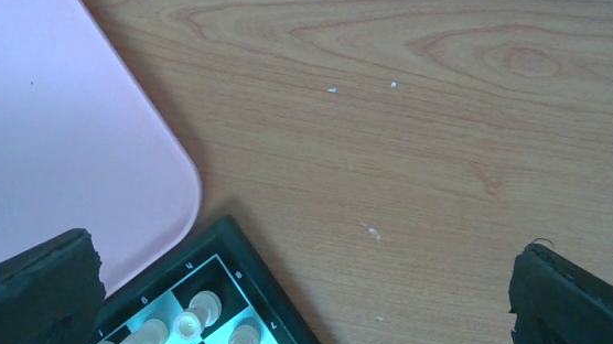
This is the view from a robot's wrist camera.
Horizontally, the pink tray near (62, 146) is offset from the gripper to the left.
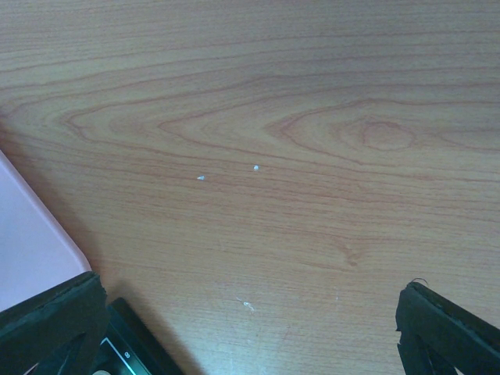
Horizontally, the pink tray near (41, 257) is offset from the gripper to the left.
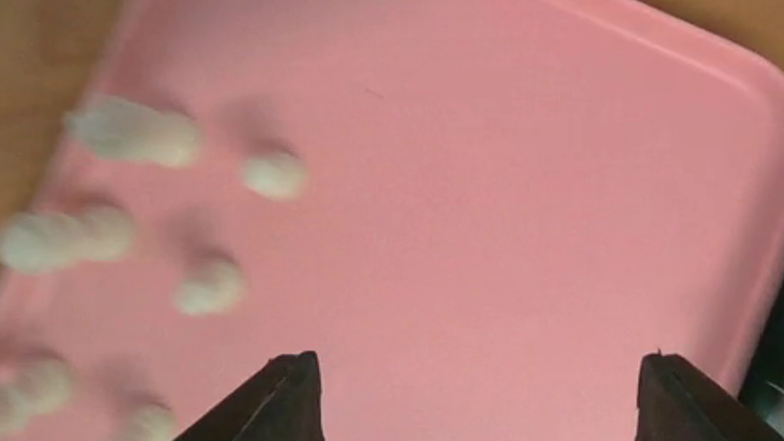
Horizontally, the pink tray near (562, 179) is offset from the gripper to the right.
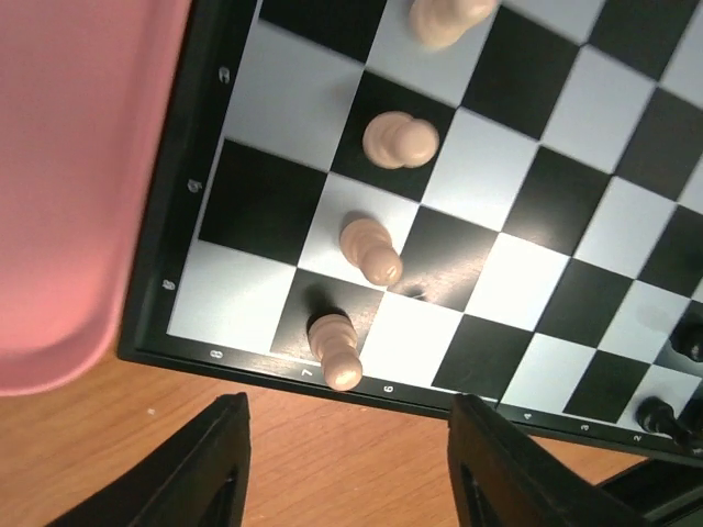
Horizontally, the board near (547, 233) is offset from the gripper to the right.
